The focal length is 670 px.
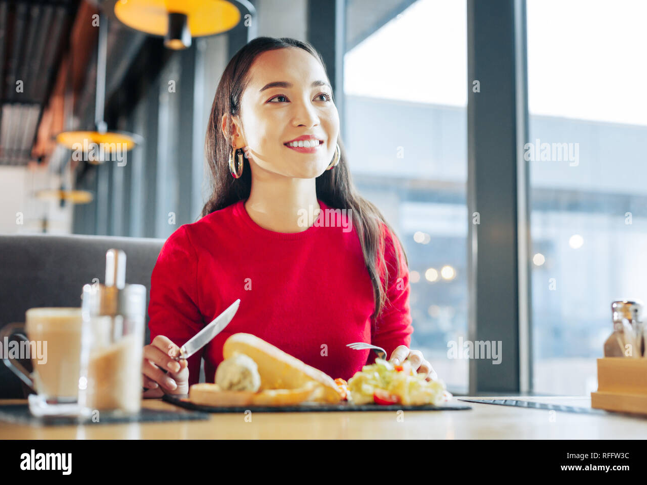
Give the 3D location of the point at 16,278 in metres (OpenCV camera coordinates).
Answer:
(-0.70, 0.08, 1.54)

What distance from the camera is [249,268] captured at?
135 centimetres

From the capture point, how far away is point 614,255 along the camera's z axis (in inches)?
72.8

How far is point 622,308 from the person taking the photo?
1.01 meters

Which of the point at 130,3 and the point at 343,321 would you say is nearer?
the point at 343,321

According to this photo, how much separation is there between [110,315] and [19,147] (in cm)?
1141

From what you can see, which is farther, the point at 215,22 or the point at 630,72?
the point at 215,22

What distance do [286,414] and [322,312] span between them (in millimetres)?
536

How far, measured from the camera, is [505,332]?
6.82 feet

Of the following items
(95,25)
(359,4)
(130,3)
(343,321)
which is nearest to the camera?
(343,321)

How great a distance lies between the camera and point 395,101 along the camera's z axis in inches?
107

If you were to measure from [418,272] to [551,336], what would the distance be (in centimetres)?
67

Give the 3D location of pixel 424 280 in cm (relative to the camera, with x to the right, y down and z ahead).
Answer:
(39, 14, 258)

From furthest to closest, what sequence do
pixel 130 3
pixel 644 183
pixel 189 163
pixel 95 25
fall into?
pixel 95 25 > pixel 189 163 > pixel 130 3 > pixel 644 183

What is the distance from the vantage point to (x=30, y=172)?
12.1 m

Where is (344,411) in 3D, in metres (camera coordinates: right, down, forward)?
(0.03, 0.22, 0.87)

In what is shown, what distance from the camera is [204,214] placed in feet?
5.14

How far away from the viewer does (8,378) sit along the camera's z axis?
4.97 ft

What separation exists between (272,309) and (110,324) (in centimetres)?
62

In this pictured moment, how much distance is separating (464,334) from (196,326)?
47.1 inches

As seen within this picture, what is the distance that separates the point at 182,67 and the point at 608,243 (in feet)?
11.6

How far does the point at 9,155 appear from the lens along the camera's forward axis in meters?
11.5

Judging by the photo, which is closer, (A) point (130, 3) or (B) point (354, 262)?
(B) point (354, 262)
